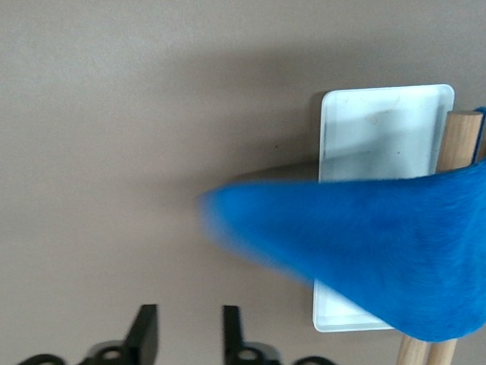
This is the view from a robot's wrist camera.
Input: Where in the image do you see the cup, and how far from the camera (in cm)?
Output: I can't tell, because I don't see any cup.
